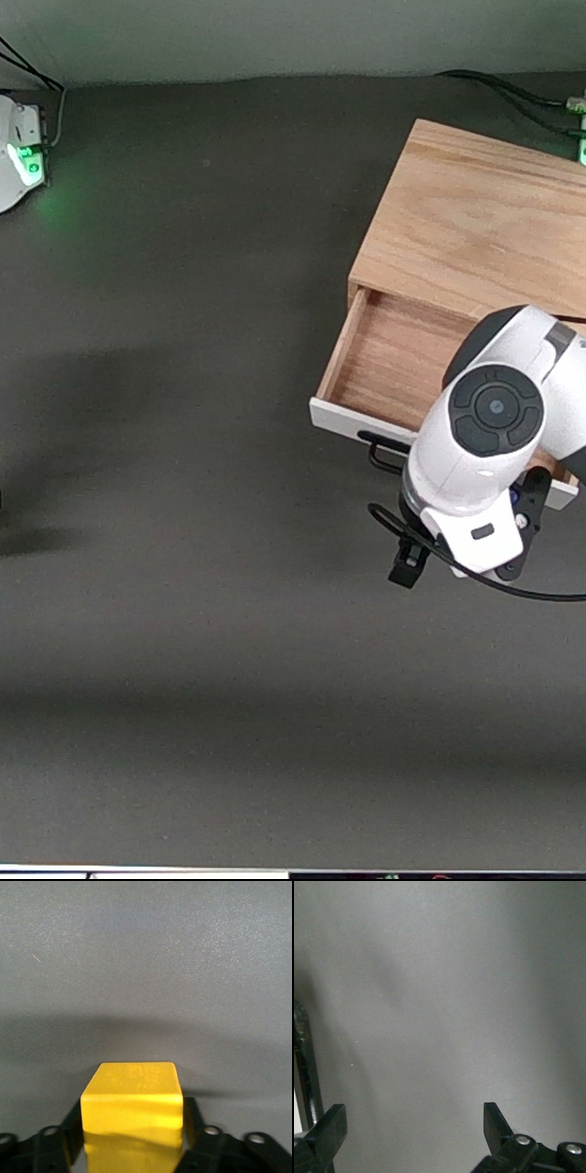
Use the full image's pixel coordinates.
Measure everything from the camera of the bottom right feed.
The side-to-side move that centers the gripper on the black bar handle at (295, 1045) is 0.075 m to the left.
